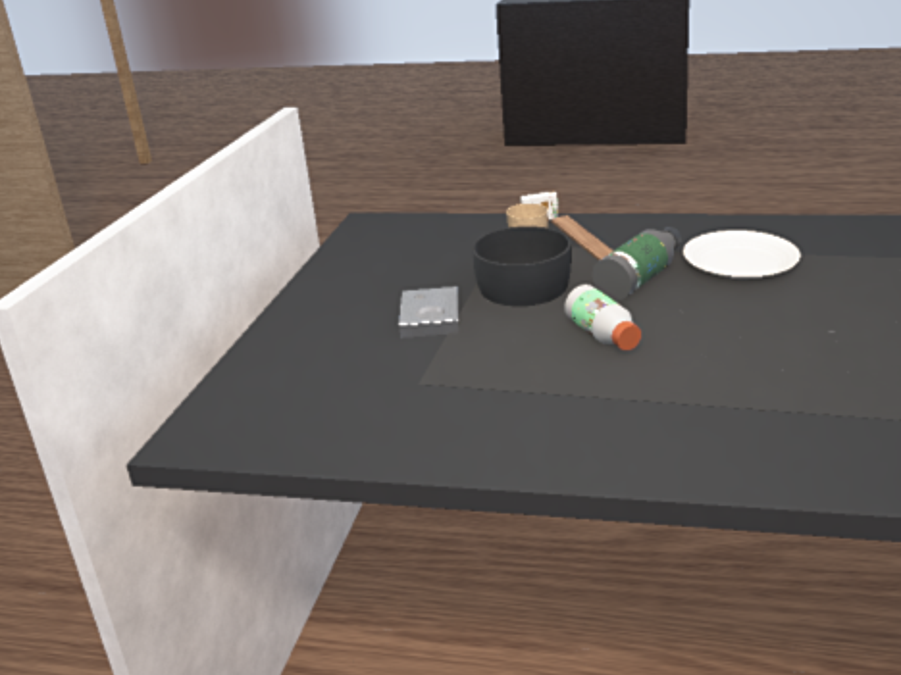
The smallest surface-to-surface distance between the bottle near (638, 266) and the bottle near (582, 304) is 1.7 inches.
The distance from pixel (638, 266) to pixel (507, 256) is 7.6 inches.
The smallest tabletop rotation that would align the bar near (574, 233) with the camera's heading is 15 deg.
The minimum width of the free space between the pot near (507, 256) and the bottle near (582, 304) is 2.3 inches.
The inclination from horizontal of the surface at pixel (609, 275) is 90 deg.
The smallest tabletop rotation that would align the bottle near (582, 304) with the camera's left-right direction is 66 deg.
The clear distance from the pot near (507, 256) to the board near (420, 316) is 1.1 inches.
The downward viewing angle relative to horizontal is 29 deg.
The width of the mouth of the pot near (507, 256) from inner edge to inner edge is 4.7 inches.
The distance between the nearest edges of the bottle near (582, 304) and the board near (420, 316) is 5.0 inches.
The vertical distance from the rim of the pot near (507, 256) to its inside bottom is 2.2 inches.
